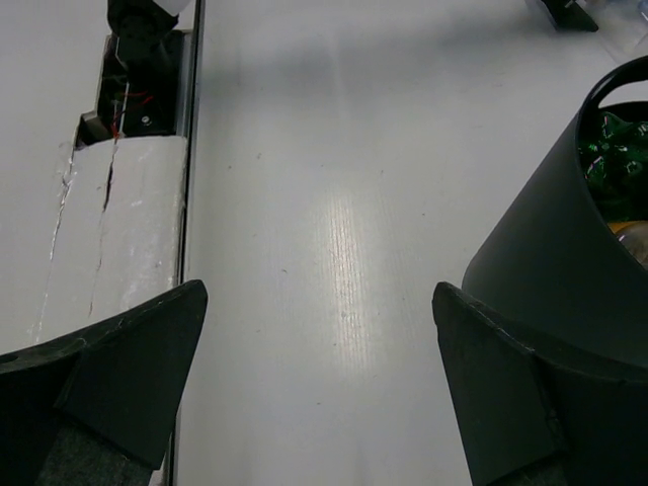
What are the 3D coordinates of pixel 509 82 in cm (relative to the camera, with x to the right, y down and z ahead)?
(25.7, -22.9, 57.3)

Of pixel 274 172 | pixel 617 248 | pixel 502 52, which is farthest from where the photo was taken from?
pixel 502 52

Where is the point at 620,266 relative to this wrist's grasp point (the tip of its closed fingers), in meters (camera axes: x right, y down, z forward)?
(0.151, -0.006, 0.050)

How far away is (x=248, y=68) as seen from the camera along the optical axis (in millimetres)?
584

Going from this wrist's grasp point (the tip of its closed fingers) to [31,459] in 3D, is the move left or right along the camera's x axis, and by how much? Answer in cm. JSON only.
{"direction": "left", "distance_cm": 4.6}

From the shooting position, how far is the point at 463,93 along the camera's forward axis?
0.563 meters

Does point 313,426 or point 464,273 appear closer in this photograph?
point 313,426

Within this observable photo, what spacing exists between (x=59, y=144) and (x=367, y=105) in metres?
0.418

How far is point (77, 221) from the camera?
47.3 cm

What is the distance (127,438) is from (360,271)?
1.193 ft

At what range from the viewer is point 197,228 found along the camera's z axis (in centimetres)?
47.3

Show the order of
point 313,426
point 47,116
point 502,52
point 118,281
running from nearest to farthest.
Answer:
point 313,426
point 118,281
point 47,116
point 502,52

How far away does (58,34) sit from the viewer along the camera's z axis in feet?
1.996

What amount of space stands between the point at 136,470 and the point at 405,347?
1.123ft

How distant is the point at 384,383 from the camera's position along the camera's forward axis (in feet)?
1.308

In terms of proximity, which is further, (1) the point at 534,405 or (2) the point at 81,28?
(2) the point at 81,28

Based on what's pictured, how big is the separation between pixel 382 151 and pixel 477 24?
0.298 metres

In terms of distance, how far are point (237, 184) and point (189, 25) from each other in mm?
303

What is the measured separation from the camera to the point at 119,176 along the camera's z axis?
1.628 feet

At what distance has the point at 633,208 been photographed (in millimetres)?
262

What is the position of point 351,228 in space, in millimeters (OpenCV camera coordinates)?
(22, -14, 473)

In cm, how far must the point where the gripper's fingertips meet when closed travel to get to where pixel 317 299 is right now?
29.1

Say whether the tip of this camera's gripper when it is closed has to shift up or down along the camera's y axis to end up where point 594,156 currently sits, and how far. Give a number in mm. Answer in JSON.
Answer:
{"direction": "up", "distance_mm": 77}

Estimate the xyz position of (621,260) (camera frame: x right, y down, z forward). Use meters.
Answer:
(0.144, 0.010, 0.196)

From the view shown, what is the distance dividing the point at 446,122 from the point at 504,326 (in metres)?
0.492

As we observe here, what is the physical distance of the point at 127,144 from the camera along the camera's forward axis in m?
0.516
